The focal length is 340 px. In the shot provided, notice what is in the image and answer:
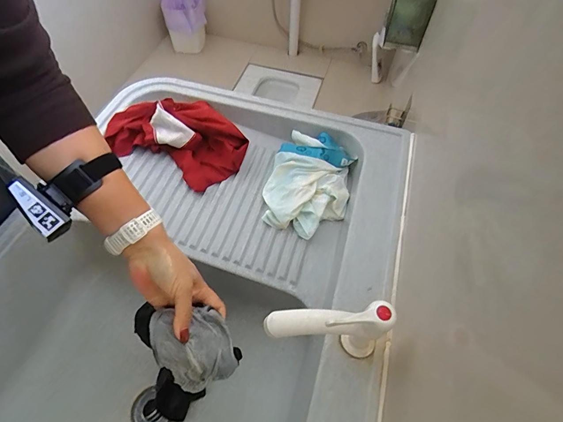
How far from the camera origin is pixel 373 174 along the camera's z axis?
1.888ft

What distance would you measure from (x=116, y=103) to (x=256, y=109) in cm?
27.1

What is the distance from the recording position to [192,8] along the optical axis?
1520 millimetres

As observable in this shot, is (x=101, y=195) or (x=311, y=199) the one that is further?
(x=311, y=199)

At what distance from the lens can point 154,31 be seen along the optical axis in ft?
5.24

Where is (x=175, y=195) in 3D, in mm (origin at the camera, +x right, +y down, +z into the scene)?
(-179, -26, 581)

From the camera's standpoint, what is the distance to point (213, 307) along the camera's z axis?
432mm

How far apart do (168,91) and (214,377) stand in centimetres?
51.3

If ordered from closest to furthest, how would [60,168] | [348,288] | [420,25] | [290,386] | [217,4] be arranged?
1. [60,168]
2. [348,288]
3. [290,386]
4. [420,25]
5. [217,4]

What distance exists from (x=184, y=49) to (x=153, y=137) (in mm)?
1250

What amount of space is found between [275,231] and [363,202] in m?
0.15

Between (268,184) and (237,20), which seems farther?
(237,20)

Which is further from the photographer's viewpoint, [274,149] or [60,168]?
[274,149]

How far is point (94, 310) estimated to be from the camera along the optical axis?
587 mm

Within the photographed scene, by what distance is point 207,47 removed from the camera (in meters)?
1.60

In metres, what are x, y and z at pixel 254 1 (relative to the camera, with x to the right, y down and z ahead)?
(-0.114, -0.877, 1.440)

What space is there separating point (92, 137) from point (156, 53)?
1.48m

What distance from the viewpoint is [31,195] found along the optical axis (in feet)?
1.16

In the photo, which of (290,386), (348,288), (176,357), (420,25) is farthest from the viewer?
(420,25)

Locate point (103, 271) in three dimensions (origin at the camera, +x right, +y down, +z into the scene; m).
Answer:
(-0.308, 0.105, 0.595)

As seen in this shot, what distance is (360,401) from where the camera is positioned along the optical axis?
391 millimetres

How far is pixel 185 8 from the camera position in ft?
5.00

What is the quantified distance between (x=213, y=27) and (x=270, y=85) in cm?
36.3
